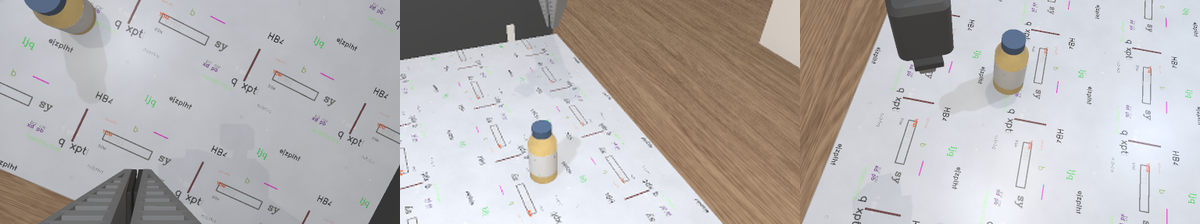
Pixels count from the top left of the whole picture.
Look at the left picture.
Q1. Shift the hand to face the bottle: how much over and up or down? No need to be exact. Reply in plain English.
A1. Approximately 0.07 metres left and 0.11 metres up.

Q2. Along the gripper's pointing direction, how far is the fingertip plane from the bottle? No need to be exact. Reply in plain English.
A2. 0.09 metres more.

